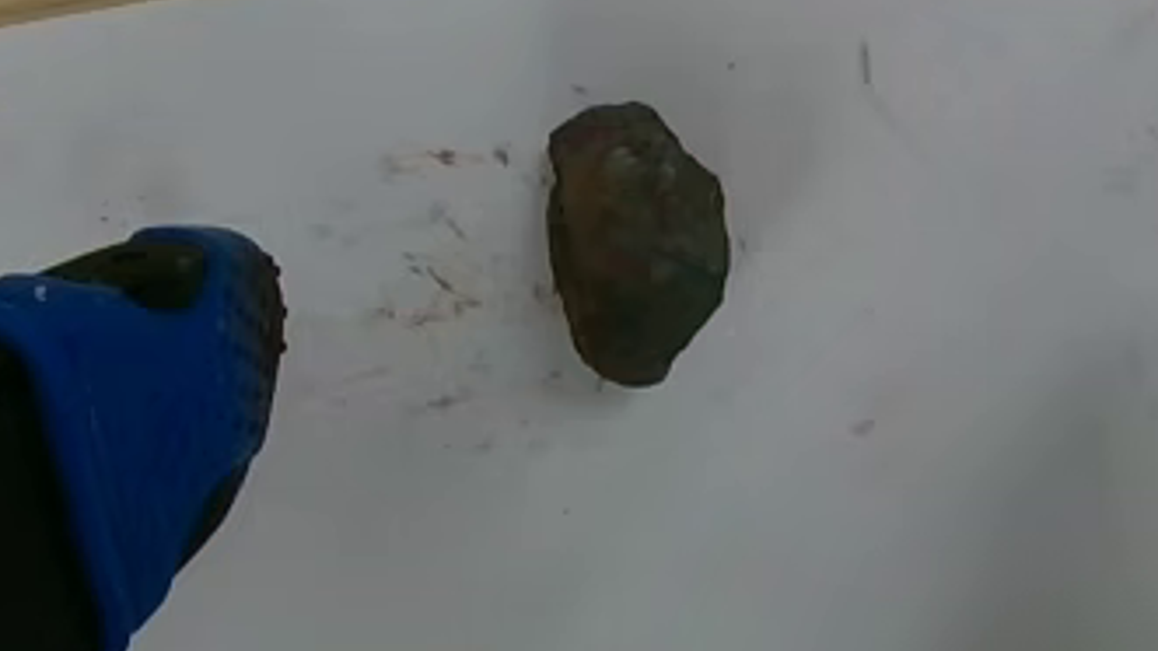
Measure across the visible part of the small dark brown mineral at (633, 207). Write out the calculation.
True size: about 3.1 cm
Endpoints: (620, 107), (657, 381)
Size in pixels = sqrt((657 - 620)^2 + (381 - 107)^2) = 276 px
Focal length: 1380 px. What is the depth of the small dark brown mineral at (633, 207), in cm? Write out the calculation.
Depth = focal length * true size / size in pixels = 1380 * 3.1 / 276 = 15.5 cm
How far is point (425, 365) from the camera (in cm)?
16.6
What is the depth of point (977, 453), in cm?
17.4
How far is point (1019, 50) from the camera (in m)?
0.16
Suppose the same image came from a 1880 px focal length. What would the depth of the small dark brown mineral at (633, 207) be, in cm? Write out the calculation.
Depth = focal length * true size / size in pixels = 1880 * 3.1 / 276 = 21.1 cm
